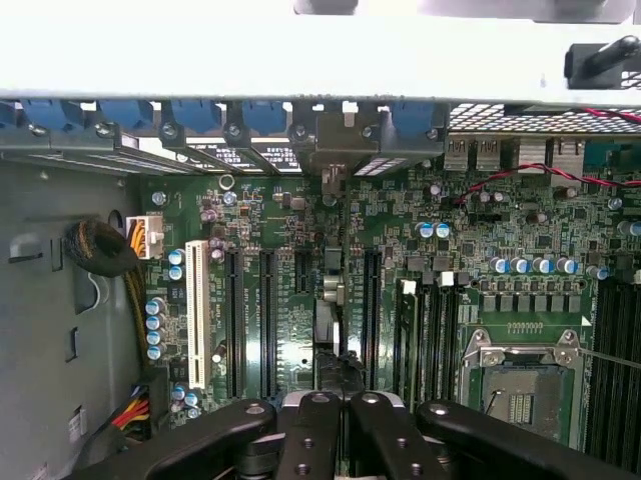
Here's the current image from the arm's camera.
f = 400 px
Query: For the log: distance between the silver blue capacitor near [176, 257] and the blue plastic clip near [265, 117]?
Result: 0.141 meters
